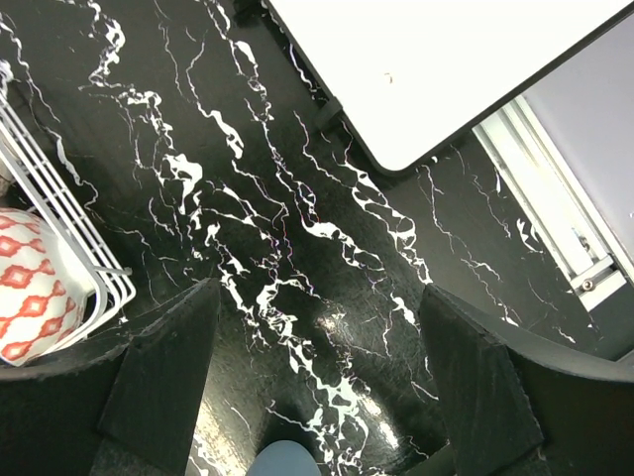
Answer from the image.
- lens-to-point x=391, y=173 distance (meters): 0.341
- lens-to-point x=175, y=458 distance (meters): 0.107
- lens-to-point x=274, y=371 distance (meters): 0.357
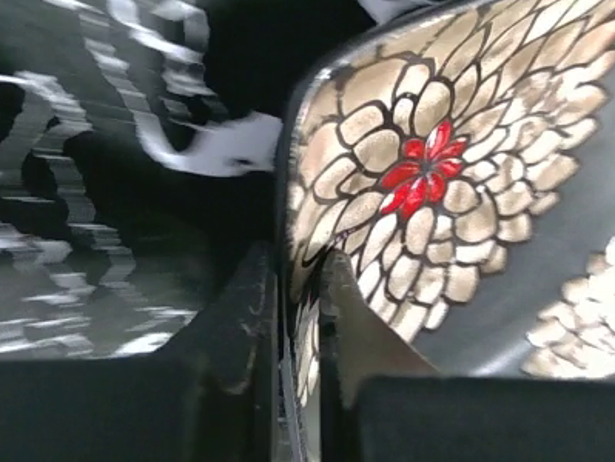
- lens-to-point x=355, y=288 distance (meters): 0.116
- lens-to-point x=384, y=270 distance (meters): 0.166
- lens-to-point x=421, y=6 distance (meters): 0.138
